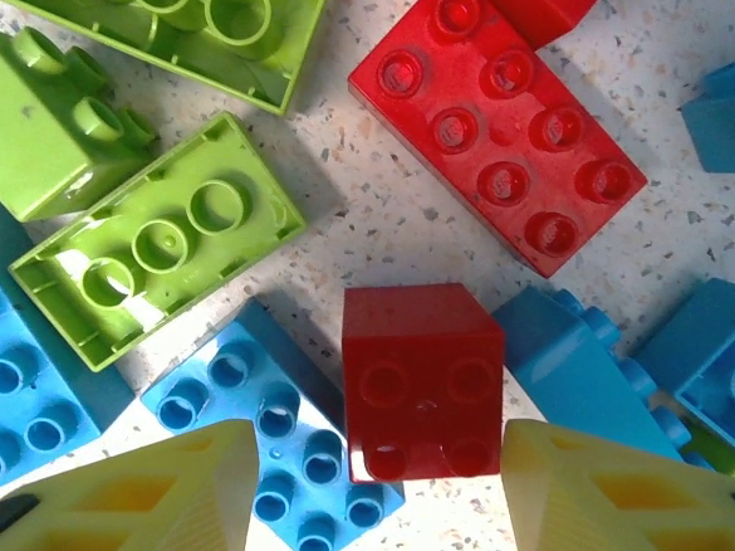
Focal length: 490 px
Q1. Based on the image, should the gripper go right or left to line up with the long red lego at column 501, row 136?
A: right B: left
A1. A

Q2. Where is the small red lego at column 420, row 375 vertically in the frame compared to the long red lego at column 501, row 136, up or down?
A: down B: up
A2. A

